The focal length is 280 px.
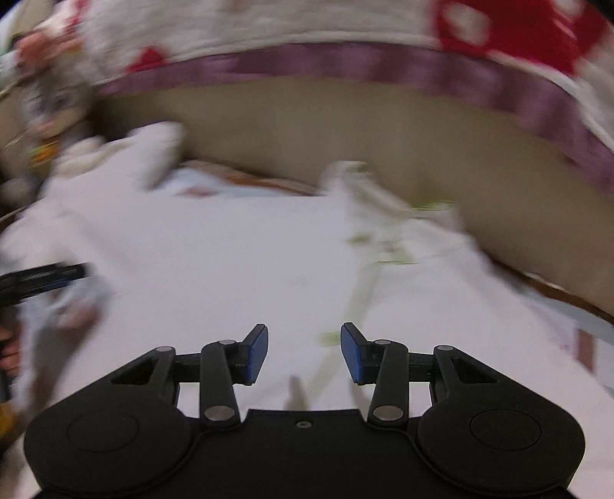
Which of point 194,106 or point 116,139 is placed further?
point 116,139

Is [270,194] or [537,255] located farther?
[270,194]

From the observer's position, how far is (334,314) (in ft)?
0.918

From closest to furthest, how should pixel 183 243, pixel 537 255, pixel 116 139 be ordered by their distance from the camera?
pixel 537 255 → pixel 183 243 → pixel 116 139

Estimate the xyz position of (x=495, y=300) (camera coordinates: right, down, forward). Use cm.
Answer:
(21.9, 4.0, 27.0)

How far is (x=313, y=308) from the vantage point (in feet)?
0.943

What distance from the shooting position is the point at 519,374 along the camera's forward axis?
21.5 centimetres

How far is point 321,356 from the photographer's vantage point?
0.244m

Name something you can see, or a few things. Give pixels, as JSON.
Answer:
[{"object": "striped rug", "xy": [583, 338]}]

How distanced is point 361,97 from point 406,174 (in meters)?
0.105

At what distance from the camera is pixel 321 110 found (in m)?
0.309

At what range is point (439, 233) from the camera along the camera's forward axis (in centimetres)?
29.5

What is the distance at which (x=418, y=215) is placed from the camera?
1.007 ft

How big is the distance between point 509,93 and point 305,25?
20.9 centimetres

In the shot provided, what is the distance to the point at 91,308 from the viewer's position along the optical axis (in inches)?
12.30

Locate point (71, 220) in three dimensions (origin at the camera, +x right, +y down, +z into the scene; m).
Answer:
(-0.381, -0.073, 0.348)

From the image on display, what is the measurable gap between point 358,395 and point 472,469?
0.189m

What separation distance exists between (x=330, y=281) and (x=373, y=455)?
266mm
